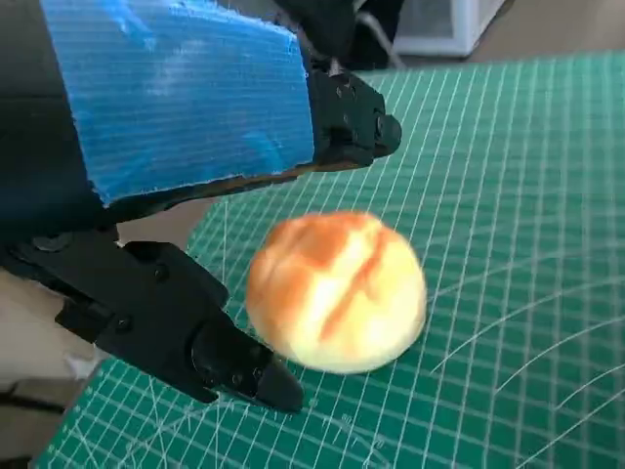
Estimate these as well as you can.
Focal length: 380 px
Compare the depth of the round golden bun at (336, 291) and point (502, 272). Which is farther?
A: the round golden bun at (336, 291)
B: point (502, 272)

B

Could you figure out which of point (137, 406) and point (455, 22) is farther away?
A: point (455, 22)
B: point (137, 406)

A

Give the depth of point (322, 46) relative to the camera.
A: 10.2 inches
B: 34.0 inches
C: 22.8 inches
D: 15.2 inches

B

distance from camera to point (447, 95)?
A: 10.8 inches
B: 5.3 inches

A

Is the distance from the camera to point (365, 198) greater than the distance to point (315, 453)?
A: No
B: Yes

B

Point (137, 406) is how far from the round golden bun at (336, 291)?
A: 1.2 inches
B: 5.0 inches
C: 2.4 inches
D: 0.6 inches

B

